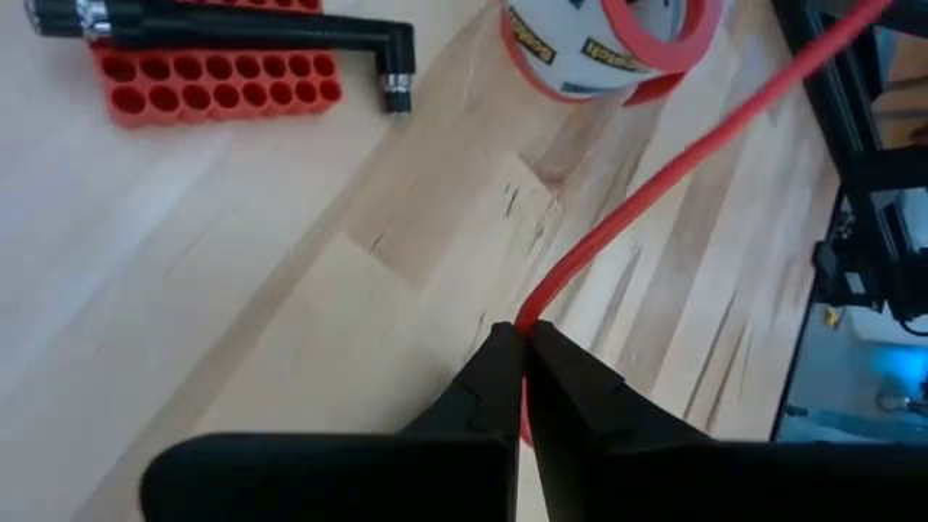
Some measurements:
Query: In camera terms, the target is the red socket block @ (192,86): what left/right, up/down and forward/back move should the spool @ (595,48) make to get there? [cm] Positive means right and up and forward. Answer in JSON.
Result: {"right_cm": -13.0, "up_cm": -4.0, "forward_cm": -6.3}
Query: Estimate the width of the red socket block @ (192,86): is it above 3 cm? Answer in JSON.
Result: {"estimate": false}
